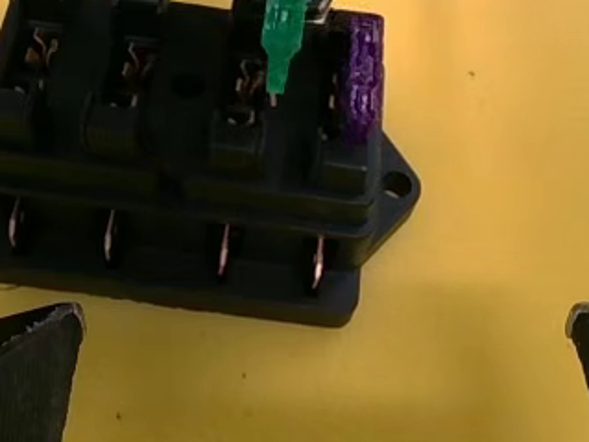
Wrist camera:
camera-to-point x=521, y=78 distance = 0.16 meters
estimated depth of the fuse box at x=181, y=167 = 0.11 meters
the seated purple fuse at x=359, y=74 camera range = 0.11 meters
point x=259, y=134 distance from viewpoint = 0.10 meters
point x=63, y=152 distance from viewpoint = 0.11 meters
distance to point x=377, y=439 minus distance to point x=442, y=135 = -0.03 meters
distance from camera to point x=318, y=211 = 0.11 meters
